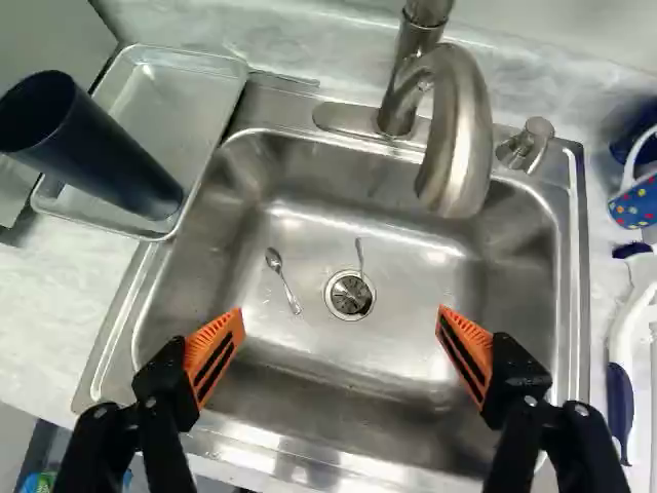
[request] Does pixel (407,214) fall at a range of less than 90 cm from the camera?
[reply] yes
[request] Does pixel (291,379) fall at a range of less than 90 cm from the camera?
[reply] yes
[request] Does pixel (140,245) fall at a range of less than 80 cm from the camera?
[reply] yes
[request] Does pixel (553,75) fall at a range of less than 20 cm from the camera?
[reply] no
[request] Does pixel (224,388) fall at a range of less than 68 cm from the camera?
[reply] yes
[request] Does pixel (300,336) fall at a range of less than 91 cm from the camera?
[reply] yes
